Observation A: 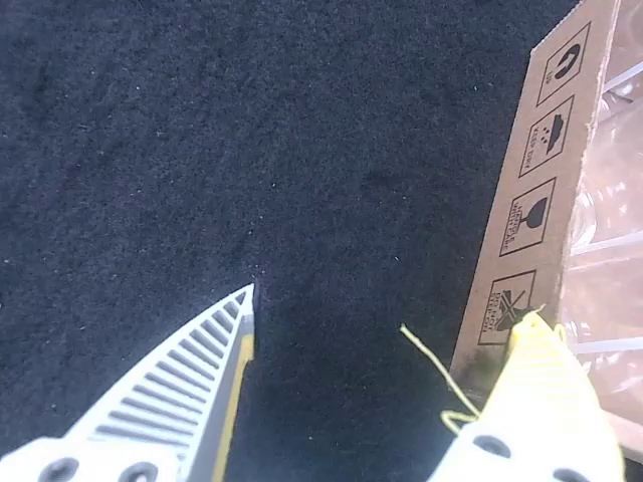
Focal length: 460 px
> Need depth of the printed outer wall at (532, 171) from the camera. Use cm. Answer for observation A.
16.1 centimeters.
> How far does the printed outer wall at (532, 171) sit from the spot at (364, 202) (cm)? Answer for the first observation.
6.0 centimeters.
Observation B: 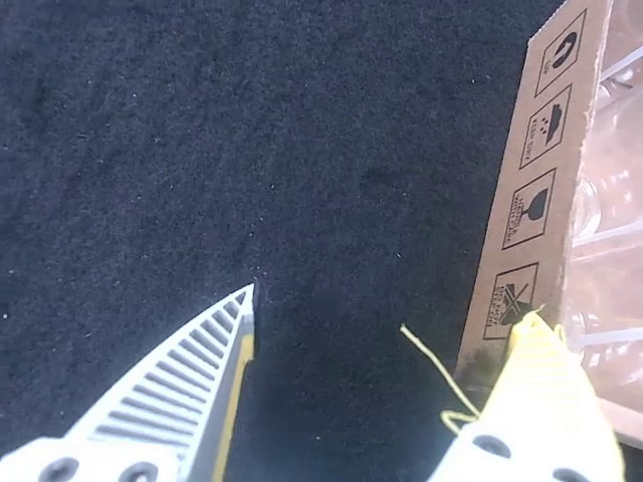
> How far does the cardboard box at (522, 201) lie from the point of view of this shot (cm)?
15.7 centimeters.
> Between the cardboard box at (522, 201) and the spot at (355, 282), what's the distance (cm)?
6.4 centimeters.
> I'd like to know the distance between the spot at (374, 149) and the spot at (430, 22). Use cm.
6.5 centimeters.
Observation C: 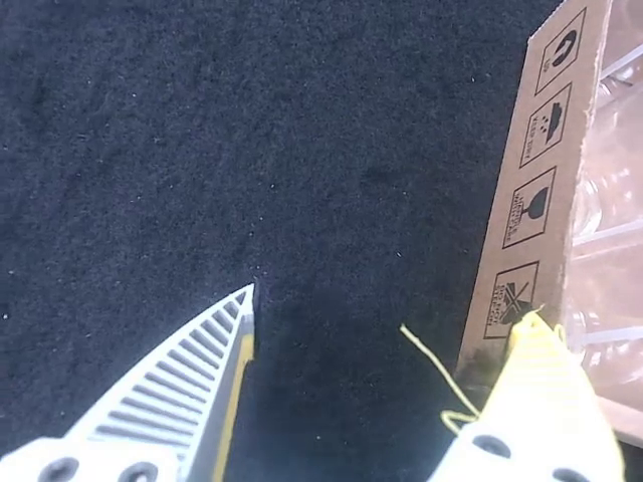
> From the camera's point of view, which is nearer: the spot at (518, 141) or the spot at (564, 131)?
The spot at (564, 131).
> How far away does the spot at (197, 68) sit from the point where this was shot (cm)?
17.5 centimeters.
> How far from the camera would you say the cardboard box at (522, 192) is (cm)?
15.9 centimeters.
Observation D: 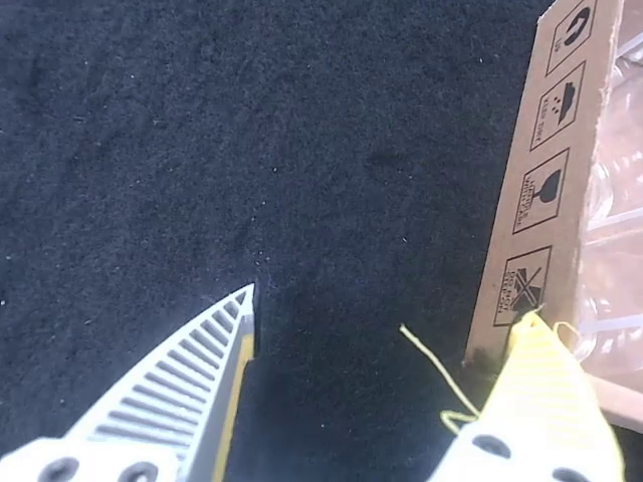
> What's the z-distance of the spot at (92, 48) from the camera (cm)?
16.4 centimeters.
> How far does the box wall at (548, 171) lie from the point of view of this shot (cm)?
14.6 centimeters.
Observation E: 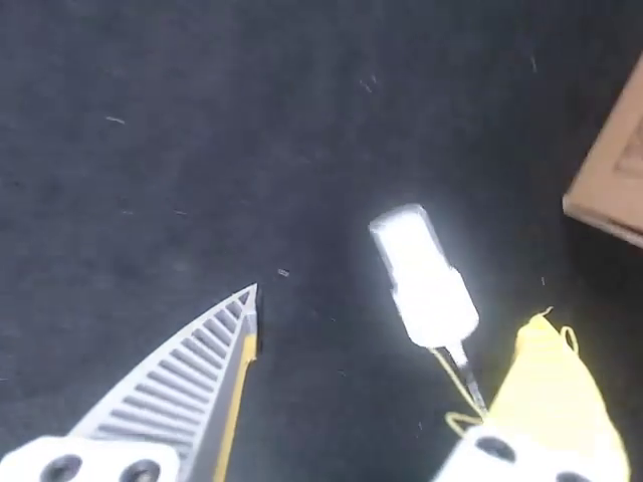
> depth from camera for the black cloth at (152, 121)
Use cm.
13.8 centimeters.
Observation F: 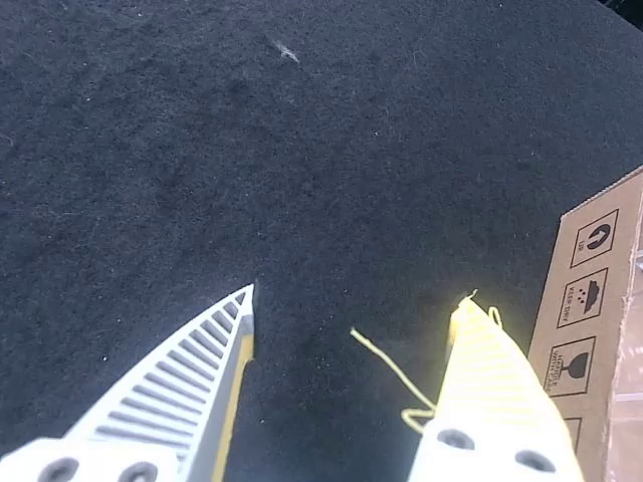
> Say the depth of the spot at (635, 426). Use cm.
19.8 centimeters.
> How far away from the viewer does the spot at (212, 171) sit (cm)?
20.2 centimeters.
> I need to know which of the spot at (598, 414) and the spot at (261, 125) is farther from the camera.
The spot at (261, 125).
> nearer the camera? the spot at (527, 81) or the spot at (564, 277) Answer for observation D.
The spot at (564, 277).
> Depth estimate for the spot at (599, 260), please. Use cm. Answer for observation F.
19.4 centimeters.
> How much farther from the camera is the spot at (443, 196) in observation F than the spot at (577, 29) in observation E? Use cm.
9.3 centimeters.
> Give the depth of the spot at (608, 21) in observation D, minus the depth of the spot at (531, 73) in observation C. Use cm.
-4.4 centimeters.
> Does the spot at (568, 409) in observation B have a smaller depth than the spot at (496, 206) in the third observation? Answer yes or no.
Yes.
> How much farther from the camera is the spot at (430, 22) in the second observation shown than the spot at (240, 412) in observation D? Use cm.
5.1 centimeters.
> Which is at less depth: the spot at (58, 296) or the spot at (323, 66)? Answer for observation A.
The spot at (58, 296).
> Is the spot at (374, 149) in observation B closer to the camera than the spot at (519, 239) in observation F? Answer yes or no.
Yes.
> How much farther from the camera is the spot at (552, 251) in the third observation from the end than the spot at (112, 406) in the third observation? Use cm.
4.1 centimeters.
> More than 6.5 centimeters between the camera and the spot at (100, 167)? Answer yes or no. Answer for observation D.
Yes.
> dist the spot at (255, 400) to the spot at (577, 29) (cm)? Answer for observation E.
15.9 centimeters.
